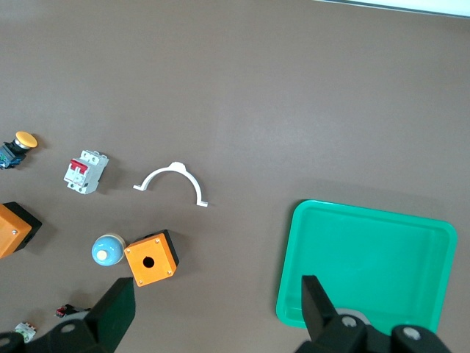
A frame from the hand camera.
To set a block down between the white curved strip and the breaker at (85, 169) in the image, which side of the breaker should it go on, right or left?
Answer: Right.
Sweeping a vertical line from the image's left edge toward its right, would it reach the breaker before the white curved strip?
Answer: Yes.
